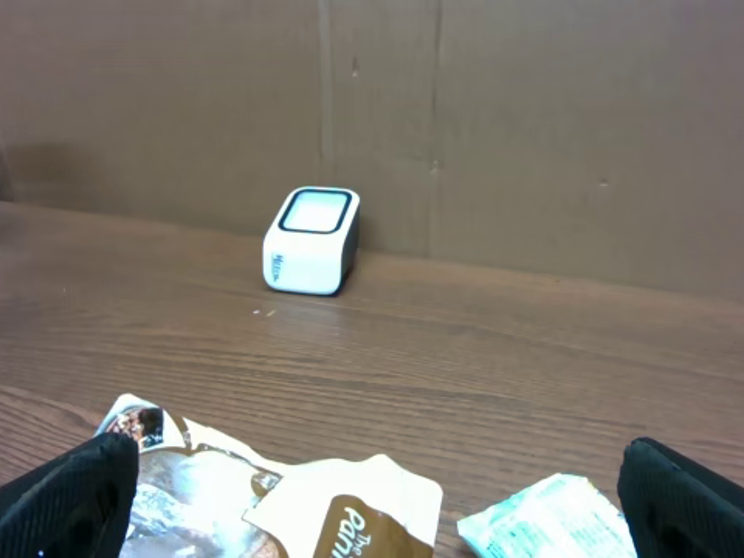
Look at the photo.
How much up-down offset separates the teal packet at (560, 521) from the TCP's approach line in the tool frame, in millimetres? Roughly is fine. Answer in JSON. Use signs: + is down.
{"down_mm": 155}
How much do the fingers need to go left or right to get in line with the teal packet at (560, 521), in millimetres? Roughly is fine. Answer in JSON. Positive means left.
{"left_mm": -93}
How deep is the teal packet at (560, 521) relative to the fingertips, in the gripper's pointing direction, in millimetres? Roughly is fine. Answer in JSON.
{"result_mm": 114}
